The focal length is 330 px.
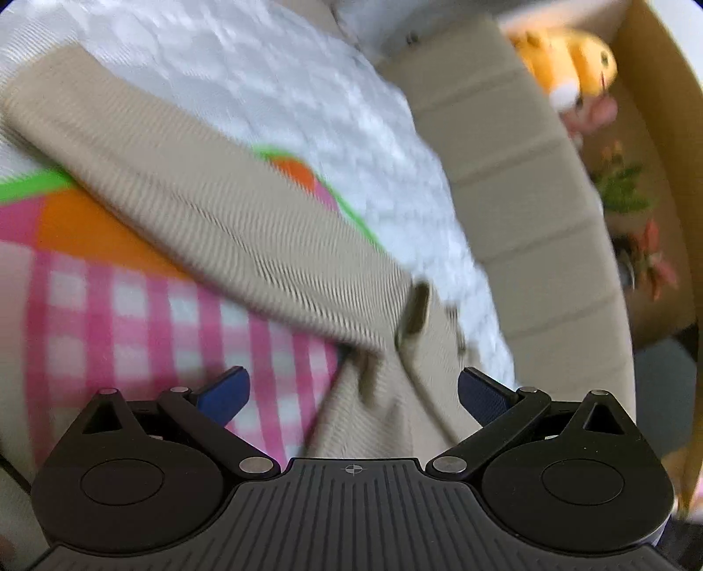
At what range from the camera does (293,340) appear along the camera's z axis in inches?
7.31

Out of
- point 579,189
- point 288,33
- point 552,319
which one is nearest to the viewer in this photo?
point 288,33

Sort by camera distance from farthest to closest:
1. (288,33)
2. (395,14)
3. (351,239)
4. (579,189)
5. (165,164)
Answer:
1. (395,14)
2. (579,189)
3. (288,33)
4. (351,239)
5. (165,164)

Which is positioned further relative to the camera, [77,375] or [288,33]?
[288,33]

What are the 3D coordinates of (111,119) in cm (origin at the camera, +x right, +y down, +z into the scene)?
(-11.5, -8.2, 10.9)

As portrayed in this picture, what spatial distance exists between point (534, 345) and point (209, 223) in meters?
0.741

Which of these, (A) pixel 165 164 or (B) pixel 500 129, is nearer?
(A) pixel 165 164

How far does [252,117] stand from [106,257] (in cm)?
17.9

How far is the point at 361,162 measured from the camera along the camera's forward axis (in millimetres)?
361

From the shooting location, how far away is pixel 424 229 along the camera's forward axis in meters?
0.460

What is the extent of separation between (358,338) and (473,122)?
2.046ft

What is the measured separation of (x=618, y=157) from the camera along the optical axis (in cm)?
77.7

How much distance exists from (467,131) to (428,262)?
394 mm

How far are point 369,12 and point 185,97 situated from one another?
1245mm

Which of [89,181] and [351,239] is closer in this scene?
[89,181]

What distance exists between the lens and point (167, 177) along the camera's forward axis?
0.131 meters

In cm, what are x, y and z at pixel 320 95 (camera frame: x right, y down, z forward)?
(-3.8, -22.9, 33.6)

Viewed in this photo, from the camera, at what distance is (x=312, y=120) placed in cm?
30.3

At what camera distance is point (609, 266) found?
569mm

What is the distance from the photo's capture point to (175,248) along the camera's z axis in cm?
12.7

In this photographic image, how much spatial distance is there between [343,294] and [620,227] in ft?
3.520

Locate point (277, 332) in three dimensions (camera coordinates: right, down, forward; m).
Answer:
(-0.041, 0.023, 0.176)

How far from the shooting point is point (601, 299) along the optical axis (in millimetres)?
585
